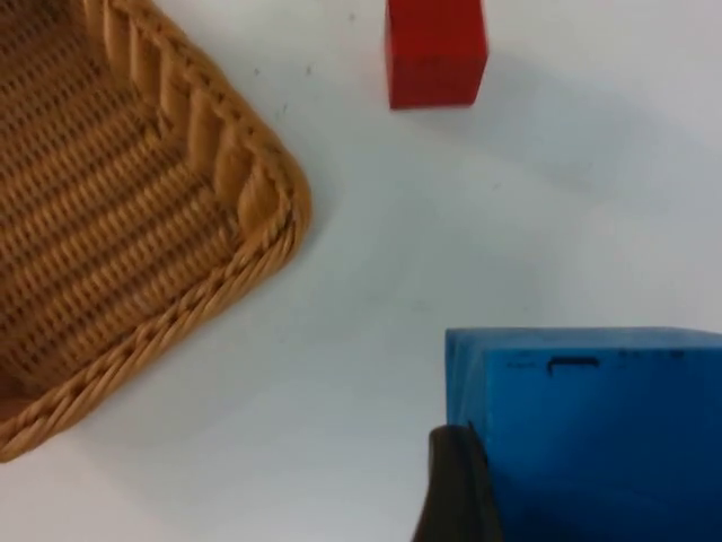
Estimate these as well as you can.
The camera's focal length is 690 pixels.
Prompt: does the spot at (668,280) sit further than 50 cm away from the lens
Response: Nope.

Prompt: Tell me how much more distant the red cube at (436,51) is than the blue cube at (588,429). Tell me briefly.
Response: 24.5 cm more distance.

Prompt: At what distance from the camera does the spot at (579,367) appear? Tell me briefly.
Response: It's about 10.3 cm away.

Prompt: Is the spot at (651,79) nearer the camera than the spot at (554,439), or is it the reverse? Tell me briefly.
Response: Pretty sure it's the spot at (554,439).

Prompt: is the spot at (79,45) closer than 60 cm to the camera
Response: Yep.

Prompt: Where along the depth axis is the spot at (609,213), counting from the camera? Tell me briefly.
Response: The camera is 37.4 cm from the spot at (609,213).

